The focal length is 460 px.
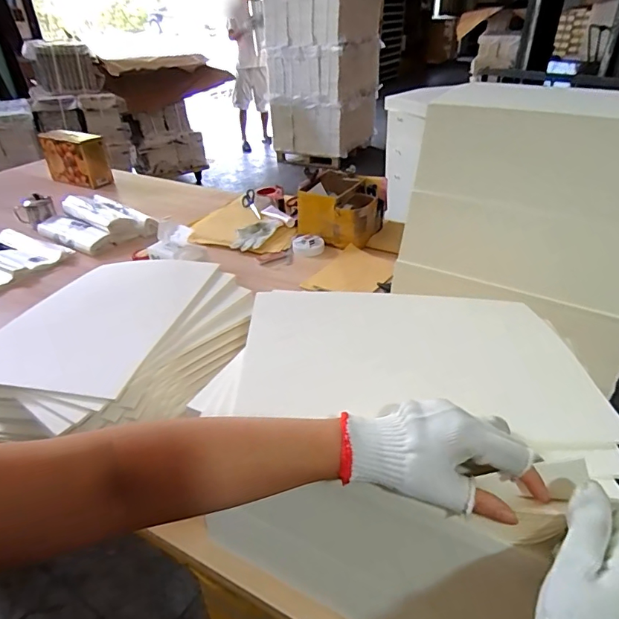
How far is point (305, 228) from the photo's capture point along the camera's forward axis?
1.503 metres

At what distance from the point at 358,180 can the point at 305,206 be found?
0.803 ft

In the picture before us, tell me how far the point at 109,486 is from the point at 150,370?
0.345m

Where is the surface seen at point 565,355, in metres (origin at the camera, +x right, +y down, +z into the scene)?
(0.305, 0.055, 0.544)

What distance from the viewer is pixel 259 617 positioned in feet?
2.454

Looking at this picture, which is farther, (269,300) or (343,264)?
(343,264)

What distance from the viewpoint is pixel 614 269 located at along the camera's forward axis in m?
0.674

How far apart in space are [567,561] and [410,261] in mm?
576

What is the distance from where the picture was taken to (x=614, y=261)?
673mm

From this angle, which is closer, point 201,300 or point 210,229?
point 201,300

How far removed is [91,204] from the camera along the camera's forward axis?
1569mm

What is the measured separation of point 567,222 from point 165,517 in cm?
67.6

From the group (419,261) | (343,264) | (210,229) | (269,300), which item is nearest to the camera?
(269,300)

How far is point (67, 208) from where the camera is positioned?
1.561 meters

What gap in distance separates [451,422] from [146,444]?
24.2 cm

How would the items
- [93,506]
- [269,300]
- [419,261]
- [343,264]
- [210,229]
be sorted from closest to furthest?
[93,506]
[269,300]
[419,261]
[343,264]
[210,229]

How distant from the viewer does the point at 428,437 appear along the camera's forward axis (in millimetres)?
367

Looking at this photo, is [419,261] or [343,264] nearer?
[419,261]

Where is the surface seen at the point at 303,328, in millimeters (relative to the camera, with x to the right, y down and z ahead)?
(-8, 25, 603)

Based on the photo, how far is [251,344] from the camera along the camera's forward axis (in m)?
0.581

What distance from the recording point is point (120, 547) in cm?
154.2

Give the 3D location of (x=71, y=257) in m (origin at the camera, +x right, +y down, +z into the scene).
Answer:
(-0.741, -0.163, 1.420)

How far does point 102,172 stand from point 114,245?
0.726m
